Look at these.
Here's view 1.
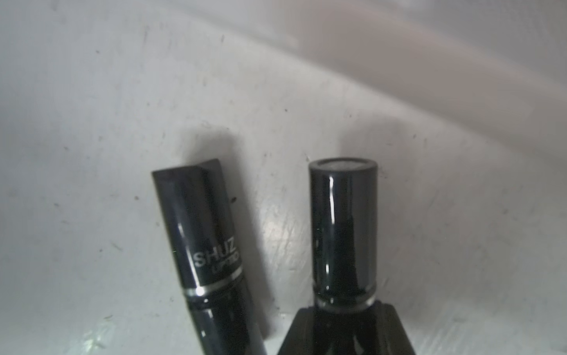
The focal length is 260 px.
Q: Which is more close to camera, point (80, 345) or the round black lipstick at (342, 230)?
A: The round black lipstick at (342, 230).
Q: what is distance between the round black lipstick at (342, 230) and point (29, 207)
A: 0.127 m.
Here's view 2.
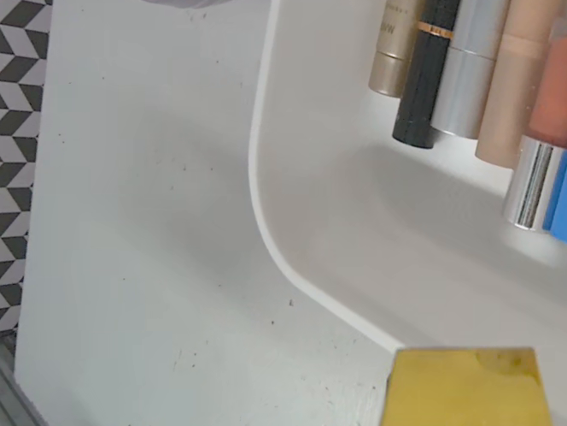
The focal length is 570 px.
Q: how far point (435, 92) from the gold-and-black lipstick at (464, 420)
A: 0.181 m.
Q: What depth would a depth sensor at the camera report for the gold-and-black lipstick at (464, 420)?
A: 0.075 m.
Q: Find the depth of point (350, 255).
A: 0.253 m.
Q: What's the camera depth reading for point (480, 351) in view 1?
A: 0.096 m.
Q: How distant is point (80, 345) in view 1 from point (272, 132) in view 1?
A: 0.125 m.
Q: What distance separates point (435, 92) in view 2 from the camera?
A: 0.235 m.
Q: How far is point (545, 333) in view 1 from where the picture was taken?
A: 0.088 m.
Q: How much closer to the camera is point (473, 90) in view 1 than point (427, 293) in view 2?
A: 0.163 m.
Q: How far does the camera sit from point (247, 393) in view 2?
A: 0.375 m.
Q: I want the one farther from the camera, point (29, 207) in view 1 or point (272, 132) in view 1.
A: Point (29, 207) in view 1.
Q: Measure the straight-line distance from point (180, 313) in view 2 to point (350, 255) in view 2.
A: 0.202 m.
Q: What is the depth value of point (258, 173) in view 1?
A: 0.100 m.
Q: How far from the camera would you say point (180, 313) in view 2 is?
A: 0.426 m.
